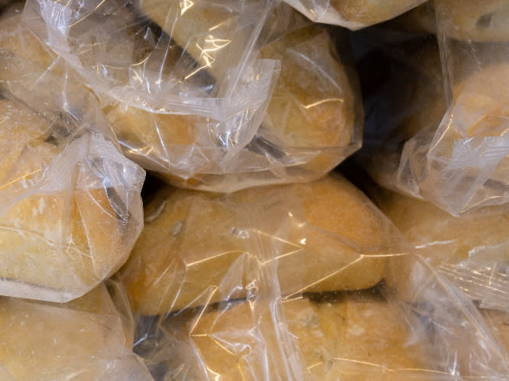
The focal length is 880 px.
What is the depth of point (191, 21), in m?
0.432
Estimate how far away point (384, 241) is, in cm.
48.9
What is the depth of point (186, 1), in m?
0.433
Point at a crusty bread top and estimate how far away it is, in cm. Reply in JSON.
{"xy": [255, 244], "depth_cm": 48.1}
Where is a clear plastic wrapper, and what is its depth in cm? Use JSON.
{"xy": [306, 331], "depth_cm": 47.9}
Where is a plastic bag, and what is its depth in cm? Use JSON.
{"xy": [195, 69], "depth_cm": 43.3}
